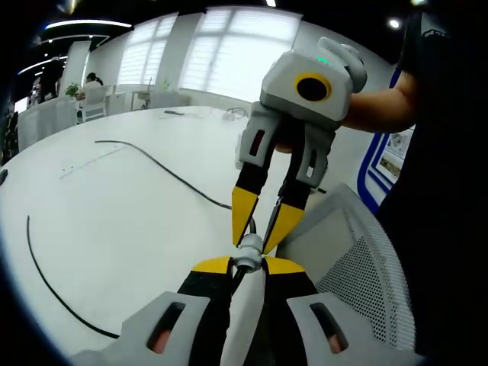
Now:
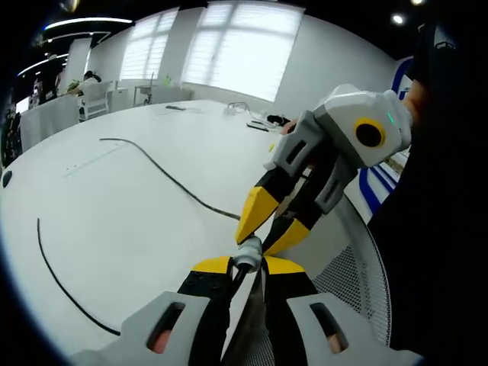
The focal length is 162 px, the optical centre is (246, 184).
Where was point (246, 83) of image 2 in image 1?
[244, 89]
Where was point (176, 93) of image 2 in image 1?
[173, 99]
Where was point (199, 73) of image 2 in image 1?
[196, 79]
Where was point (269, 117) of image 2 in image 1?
hidden
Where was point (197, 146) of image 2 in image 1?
[198, 149]
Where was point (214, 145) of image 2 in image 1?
[215, 148]
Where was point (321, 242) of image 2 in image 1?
[335, 242]
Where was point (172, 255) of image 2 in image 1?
[178, 260]
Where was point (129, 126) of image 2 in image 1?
[128, 129]
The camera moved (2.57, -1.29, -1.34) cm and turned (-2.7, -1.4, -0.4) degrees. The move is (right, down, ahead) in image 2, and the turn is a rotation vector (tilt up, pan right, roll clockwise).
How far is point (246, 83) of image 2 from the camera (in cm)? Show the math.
In image 1: (244, 89)
Lens distortion: too large to triangulate
Estimated depth ≈ 215.4 cm
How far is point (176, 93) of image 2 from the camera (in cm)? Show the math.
In image 1: (173, 99)
Lens distortion: too large to triangulate
Estimated depth ≈ 155.4 cm
